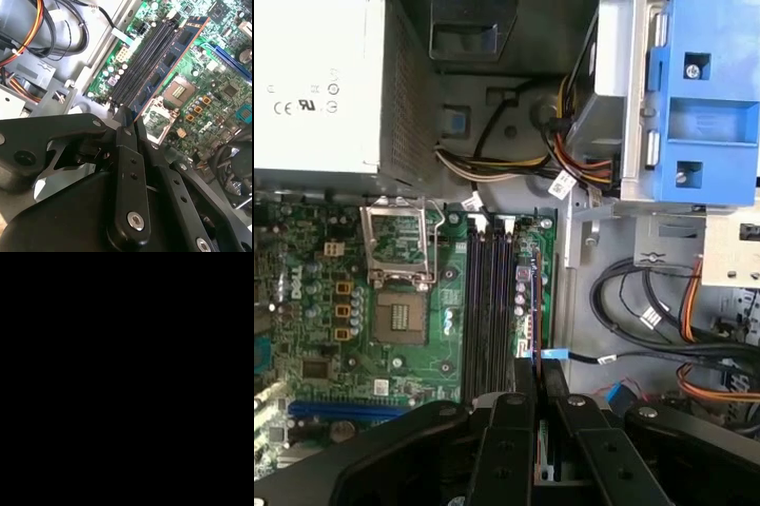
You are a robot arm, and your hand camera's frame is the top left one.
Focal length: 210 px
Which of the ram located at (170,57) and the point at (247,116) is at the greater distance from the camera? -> the point at (247,116)
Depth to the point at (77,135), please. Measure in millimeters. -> about 96 millimeters
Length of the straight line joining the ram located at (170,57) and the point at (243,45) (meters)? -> about 0.214 meters
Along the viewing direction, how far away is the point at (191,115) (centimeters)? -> about 34.2 centimeters
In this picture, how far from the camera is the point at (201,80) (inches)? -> about 12.4 inches
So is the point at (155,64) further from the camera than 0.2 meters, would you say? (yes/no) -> yes
